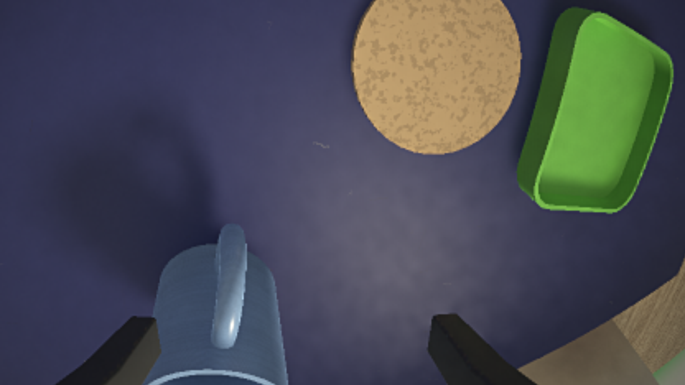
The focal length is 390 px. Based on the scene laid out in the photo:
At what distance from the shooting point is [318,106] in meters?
0.172

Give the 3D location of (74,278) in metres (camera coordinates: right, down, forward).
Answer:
(-0.154, 0.048, 0.182)

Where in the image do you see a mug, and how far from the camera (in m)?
[200, 351], 0.132 m

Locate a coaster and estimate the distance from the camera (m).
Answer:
[435,61], 0.170 m

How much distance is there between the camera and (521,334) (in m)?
0.313

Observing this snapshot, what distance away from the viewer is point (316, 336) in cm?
24.7

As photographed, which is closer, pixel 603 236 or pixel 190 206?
pixel 190 206

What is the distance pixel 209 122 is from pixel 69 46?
7.3cm

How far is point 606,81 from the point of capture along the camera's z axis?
7.82 inches

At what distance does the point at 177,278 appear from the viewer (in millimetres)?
172

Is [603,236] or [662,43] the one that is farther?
[603,236]

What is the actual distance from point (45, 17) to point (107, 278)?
0.146 metres

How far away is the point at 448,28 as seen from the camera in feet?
0.537

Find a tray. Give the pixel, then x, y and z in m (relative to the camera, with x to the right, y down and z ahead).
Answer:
(593,114), at (0.160, -0.052, 0.208)

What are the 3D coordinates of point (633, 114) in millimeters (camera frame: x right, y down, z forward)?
(205, -59, 216)

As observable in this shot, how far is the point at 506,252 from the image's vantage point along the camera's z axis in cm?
25.0

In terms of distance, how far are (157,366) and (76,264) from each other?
9.6 cm

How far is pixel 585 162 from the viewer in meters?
0.225

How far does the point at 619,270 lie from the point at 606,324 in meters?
0.330
